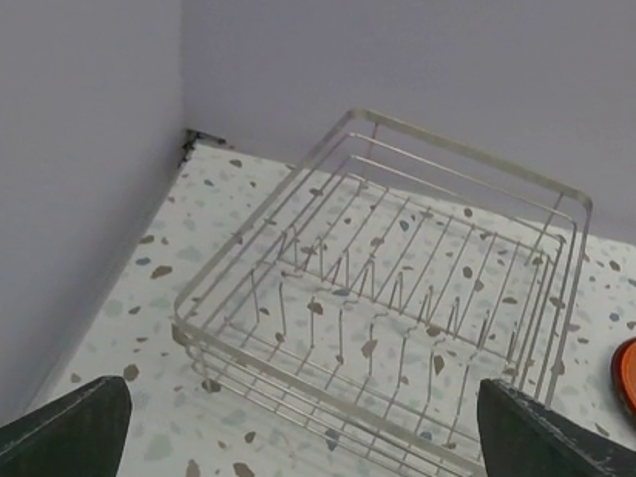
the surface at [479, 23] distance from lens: 70.4 centimetres
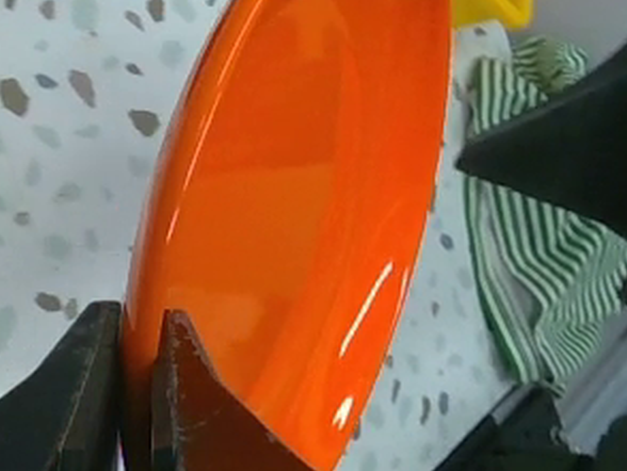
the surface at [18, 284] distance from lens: 36.1 centimetres
